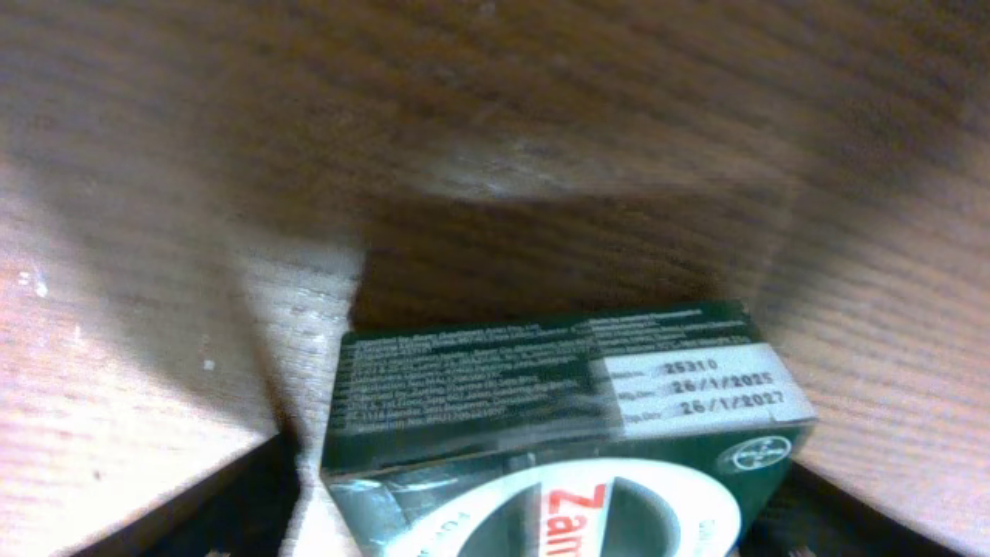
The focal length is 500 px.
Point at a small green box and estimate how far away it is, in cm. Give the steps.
Location: (590, 435)
Endpoints: (328, 429), (809, 429)
Apparent size = 809 − 328 = 481 px
Actual size ≈ 6.2 cm
Depth = focal length × actual size ÷ apparent size = 500 × 6.2 ÷ 481 = 6.4 cm
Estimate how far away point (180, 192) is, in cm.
6.3
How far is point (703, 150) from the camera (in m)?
0.066
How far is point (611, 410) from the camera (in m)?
0.065
